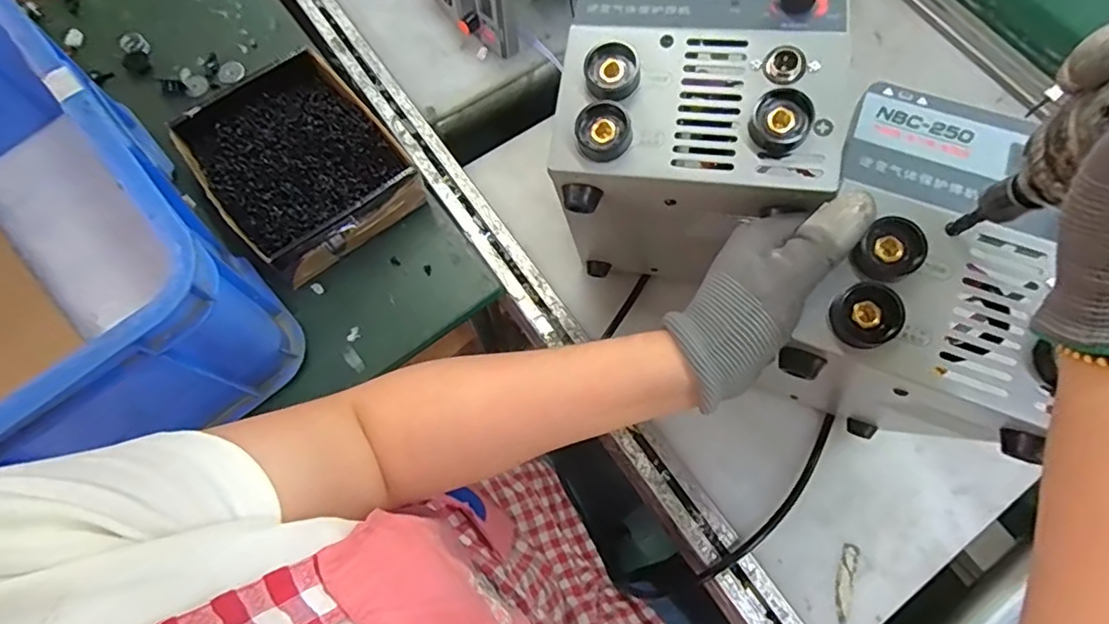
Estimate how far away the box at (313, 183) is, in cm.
58.3
